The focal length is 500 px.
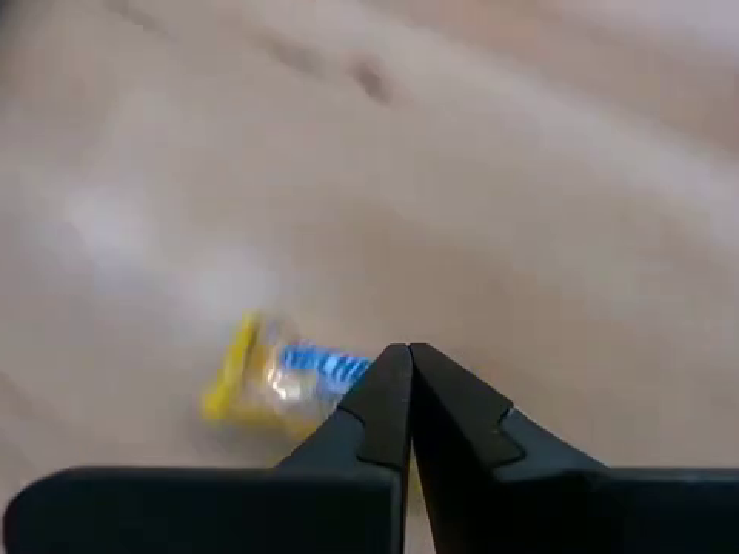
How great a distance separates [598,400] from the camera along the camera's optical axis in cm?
11.3

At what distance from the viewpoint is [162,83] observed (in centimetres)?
13.9

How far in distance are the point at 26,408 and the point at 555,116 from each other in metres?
0.159

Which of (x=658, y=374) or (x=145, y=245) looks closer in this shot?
(x=658, y=374)

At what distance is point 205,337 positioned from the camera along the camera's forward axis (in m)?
0.129

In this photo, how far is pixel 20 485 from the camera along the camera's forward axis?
0.436ft

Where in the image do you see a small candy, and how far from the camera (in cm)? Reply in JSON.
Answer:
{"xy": [276, 377], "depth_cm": 12.3}

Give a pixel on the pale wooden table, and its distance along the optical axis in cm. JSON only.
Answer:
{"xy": [611, 200], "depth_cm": 11.8}

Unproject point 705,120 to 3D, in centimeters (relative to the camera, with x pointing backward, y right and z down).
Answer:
(-11.6, 7.9, -3.7)

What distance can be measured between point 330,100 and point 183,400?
8.7cm

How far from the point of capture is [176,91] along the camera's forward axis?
0.454 ft

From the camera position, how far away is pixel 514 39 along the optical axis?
0.412 ft

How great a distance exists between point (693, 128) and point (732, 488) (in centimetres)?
10.8

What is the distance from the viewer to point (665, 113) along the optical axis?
0.118 metres

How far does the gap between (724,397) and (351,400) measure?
88 millimetres

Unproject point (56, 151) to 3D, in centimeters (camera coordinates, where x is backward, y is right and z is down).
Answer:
(-14.2, -9.0, -3.6)

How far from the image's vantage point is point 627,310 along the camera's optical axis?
11.5 centimetres

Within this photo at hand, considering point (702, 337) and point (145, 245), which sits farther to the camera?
point (145, 245)

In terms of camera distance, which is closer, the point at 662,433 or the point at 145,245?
the point at 662,433
